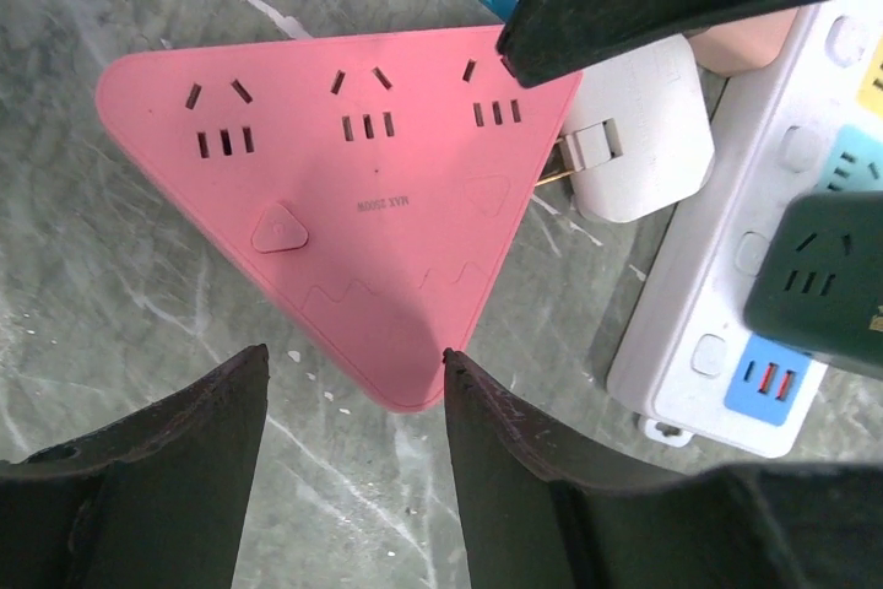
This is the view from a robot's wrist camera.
Out of the pink triangular socket block at [346, 150] and the white plug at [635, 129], the one positioned farther from the gripper's fingertips is the white plug.
Toward the white plug, the adapter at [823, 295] must move in the image in this vertical direction: up.
The correct sideways move for the gripper to avoid the adapter is to the left.
